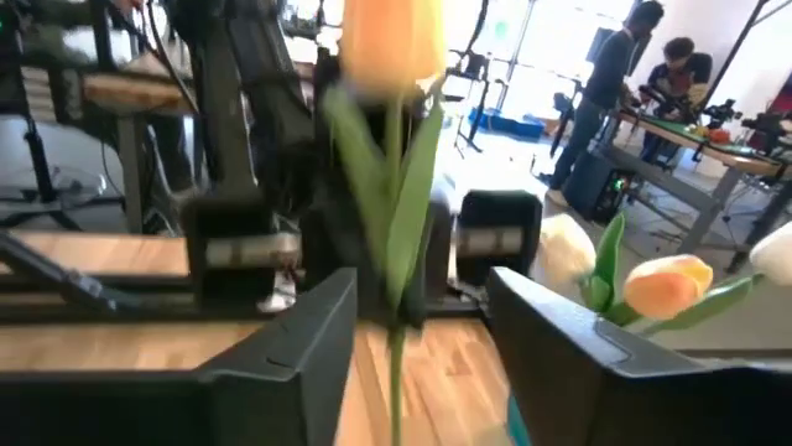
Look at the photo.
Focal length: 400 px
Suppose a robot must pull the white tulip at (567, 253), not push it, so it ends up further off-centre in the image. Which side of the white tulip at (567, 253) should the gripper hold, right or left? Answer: Right.
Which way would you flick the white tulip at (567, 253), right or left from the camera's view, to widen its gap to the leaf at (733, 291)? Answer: Left.
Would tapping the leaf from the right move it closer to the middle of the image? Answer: Yes.
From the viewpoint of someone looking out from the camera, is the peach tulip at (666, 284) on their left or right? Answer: Right.
